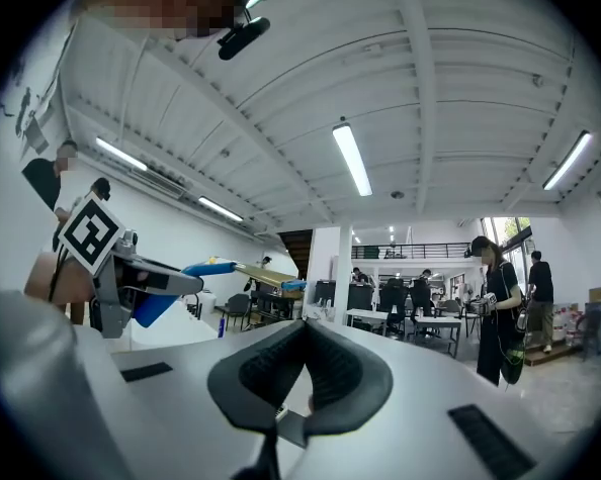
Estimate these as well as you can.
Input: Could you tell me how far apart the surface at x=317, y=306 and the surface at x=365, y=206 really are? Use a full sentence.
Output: distance from the surface at x=317, y=306 to the surface at x=365, y=206 is roughly 2.42 m
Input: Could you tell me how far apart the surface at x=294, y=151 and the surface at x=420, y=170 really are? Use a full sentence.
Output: distance from the surface at x=294, y=151 to the surface at x=420, y=170 is roughly 1.95 m
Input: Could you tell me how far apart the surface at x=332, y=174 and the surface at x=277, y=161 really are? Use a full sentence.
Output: distance from the surface at x=332, y=174 to the surface at x=277, y=161 is roughly 0.96 m
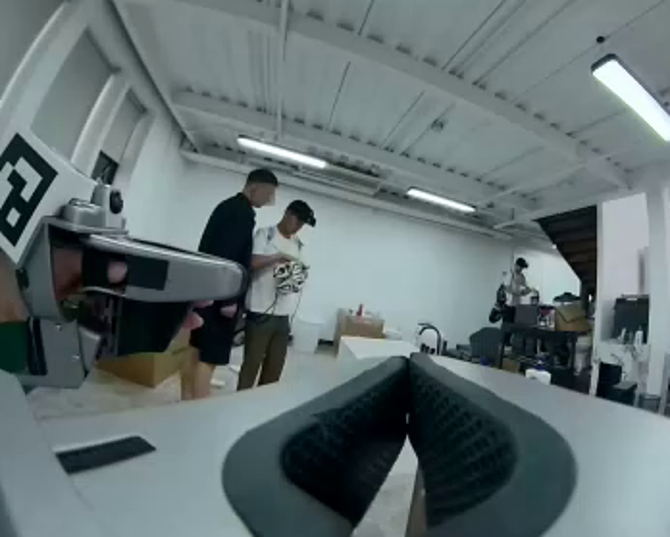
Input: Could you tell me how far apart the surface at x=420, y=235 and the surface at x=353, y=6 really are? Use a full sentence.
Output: distance from the surface at x=420, y=235 to the surface at x=353, y=6 is roughly 4.48 m
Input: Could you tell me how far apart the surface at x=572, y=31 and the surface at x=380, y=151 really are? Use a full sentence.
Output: distance from the surface at x=572, y=31 to the surface at x=380, y=151 is roughly 2.85 m
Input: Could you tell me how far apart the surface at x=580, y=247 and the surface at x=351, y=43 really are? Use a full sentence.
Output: distance from the surface at x=580, y=247 to the surface at x=351, y=43 is roughly 5.25 m
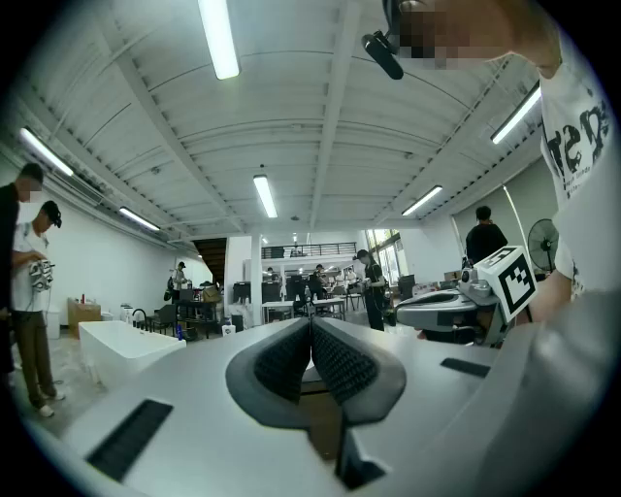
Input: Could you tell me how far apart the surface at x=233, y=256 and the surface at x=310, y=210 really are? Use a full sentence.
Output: distance from the surface at x=233, y=256 to the surface at x=310, y=210 is roughly 2.88 m
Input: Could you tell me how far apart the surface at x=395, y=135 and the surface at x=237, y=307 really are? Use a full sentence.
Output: distance from the surface at x=395, y=135 to the surface at x=237, y=307 is roughly 4.51 m
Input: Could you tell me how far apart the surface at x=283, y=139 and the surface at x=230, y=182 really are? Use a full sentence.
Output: distance from the surface at x=283, y=139 to the surface at x=230, y=182 is roughly 1.34 m
